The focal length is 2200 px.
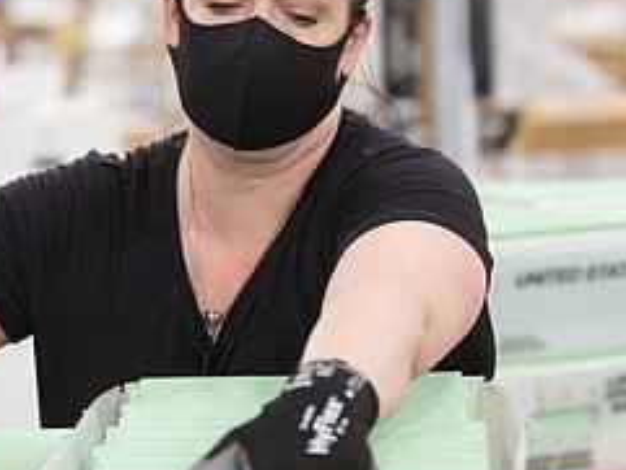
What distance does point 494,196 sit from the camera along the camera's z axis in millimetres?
3879

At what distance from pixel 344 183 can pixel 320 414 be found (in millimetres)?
676

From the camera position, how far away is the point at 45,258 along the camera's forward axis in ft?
8.17

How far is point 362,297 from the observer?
2.07 meters

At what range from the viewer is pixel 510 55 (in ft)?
36.9

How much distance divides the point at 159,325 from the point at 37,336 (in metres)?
0.19

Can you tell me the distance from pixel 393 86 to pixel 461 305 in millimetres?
4902

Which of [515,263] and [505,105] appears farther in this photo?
[505,105]

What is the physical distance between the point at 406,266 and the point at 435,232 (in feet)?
0.32

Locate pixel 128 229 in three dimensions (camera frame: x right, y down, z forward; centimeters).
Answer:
(-21, -1, 247)

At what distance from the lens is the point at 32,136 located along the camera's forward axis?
265 inches

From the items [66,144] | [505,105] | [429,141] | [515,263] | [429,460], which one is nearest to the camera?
[429,460]

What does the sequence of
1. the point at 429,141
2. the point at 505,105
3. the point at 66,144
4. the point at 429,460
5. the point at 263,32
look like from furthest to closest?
the point at 505,105
the point at 66,144
the point at 429,141
the point at 263,32
the point at 429,460

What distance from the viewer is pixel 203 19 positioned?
2295 millimetres

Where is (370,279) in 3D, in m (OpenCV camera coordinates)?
(0.05, 0.04, 2.12)

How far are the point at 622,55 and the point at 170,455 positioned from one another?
12.8m

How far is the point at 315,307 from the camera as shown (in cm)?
238

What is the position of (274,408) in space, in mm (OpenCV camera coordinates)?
(-31, 139, 1765)

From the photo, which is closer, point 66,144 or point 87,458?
point 87,458

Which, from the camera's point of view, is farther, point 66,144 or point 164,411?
point 66,144

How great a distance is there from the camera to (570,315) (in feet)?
11.4

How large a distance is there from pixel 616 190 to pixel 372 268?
6.14 feet

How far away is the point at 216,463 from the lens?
1.75 meters
